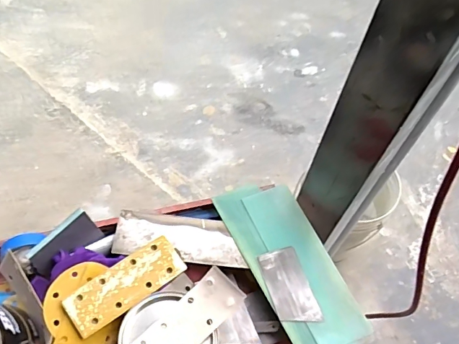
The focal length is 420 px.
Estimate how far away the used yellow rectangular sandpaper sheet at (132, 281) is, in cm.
68.7
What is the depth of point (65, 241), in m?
0.716
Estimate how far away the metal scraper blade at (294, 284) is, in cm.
73.8
